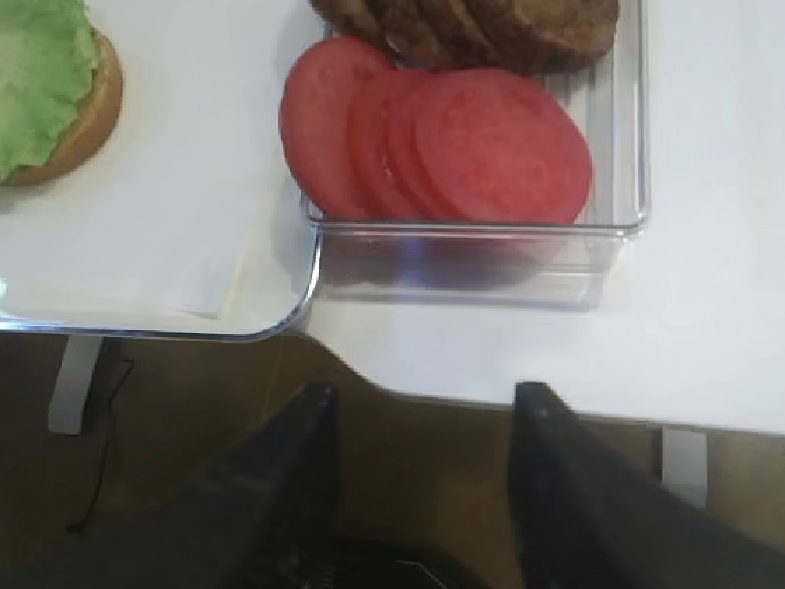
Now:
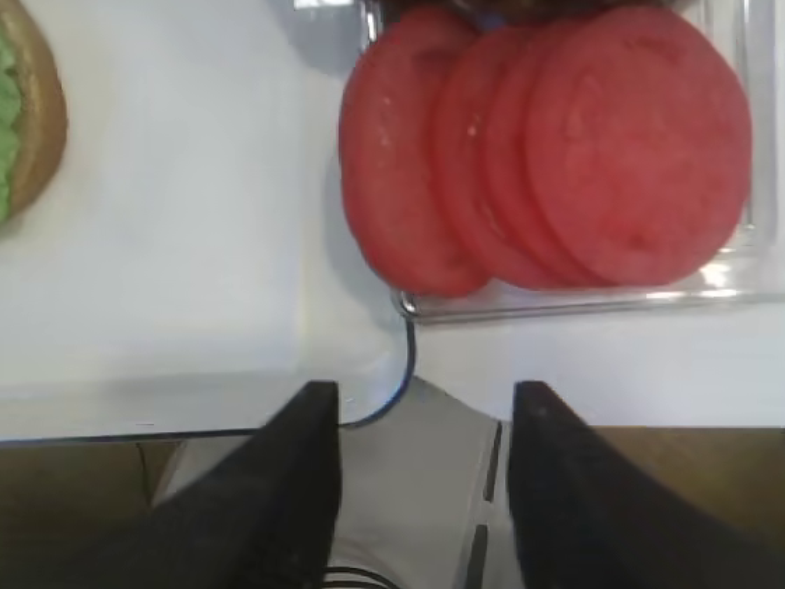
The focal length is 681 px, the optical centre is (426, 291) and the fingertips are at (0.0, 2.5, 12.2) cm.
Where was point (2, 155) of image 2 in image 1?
[62, 121]
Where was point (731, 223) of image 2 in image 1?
[570, 217]
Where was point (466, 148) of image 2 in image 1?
[375, 118]
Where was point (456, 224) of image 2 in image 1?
[360, 162]
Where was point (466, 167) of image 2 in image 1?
[374, 128]
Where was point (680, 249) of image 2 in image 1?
[530, 218]
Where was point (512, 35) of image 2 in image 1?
[424, 74]
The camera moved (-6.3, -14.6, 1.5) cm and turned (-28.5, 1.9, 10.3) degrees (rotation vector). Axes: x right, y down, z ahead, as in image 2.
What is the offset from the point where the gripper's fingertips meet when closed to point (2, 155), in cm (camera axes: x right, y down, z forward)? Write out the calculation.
In image 1: (62, 121)
Lens distortion: small
Without the rotation = (62, 121) rotated by (28.5, -1.9, -10.3) degrees = (-145, -235)
Shift in y = -235 - 155 = -390 px
Pixels from centre = -235 - 291 = -526 px
Depth = (focal length * move down - pixels from centre * move ahead) / shift = (681 * (-14.6) - (-526) * 1.5) / (-390) = (-9942.6 - (-789)) / (-390) = -9153.6 / (-390) = 23.5 cm
Right of the camera: about -14.5 cm
Down from the camera: about -4.6 cm
From the fingertips = (right, down, depth) - fingertips = (-14.5, -4.6, 23.5) - (0.0, 2.5, 12.2) = (-14.5, -7.1, 11.3) cm
Would the fingertips close on that exact spot? no
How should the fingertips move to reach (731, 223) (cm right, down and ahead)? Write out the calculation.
In image 1: (570, 217)
Lens distortion: small
Without the rotation = (570, 217) rotated by (28.5, -1.9, -10.3) degrees = (521, -208)
Shift in y = -208 - 223 = -431 px
Pixels from centre = -208 - 291 = -499 px
Depth = (focal length * move down - pixels from centre * move ahead) / shift = (681 * (-14.6) - (-499) * 1.5) / (-431) = (-9942.6 - (-748.5)) / (-431) = -9194.1 / (-431) = 21.3 cm
Right of the camera = (x - centre x) * depth / focal length = (731 - 426) * 21.3 / 681 = 9.5 cm
Down from the camera = (y - centre y) * depth / focal length = (223 - 291) * 21.3 / 681 = -2.1 cm
From the fingertips = (right, down, depth) - fingertips = (9.5, -2.1, 21.3) - (0.0, 2.5, 12.2) = (9.5, -4.6, 9.1) cm
Would the fingertips close on that exact spot? no
